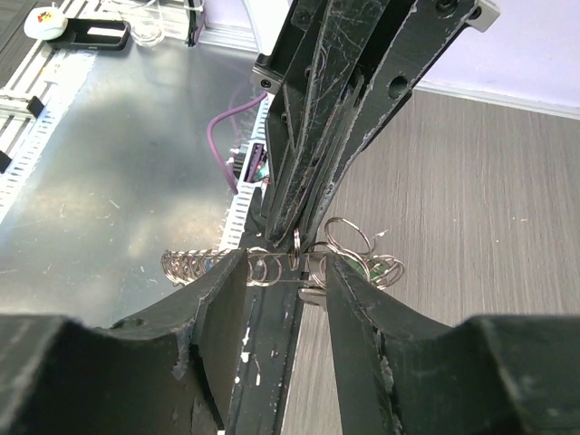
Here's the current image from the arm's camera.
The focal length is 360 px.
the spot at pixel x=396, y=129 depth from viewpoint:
64.5 cm
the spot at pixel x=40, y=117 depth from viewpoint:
61.8 cm
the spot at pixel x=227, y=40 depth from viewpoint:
71.3 cm
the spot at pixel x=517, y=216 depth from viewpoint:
58.3 cm
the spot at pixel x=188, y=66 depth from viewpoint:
68.3 cm
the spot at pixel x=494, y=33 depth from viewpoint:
63.8 cm
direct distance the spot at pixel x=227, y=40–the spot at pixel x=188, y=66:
10.2 cm
